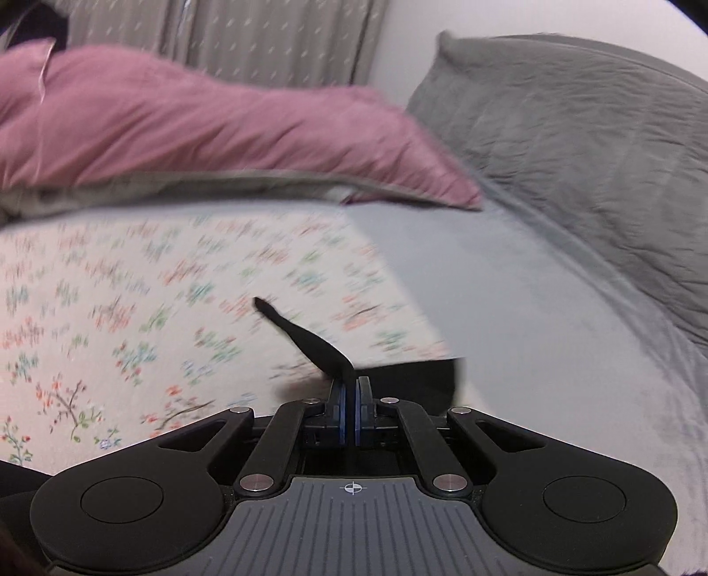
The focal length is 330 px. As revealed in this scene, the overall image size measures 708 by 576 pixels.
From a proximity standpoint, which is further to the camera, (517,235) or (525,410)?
(517,235)

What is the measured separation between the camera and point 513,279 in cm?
50.1

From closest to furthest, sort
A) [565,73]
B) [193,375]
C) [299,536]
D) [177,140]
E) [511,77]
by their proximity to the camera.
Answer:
[299,536] → [193,375] → [177,140] → [565,73] → [511,77]

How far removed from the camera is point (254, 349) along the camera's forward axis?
0.271 meters

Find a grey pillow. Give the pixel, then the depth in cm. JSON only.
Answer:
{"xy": [575, 146], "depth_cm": 63.0}

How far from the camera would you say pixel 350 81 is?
1849mm

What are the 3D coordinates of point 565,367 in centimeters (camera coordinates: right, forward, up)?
(25.7, 34.6, -7.4)

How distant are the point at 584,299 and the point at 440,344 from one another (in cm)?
38.6

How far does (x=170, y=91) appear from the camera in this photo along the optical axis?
0.447m

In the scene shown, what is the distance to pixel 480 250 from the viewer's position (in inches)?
22.14

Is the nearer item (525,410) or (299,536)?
(299,536)

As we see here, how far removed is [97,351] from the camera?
21.8cm

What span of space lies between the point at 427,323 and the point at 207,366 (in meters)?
0.229

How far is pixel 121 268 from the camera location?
1.031 ft

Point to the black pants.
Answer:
(416, 377)

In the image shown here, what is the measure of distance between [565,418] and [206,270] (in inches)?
16.72

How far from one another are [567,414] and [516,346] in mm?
107

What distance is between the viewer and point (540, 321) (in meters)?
0.420

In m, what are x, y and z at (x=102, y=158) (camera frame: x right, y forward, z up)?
(-0.411, 0.372, 0.239)
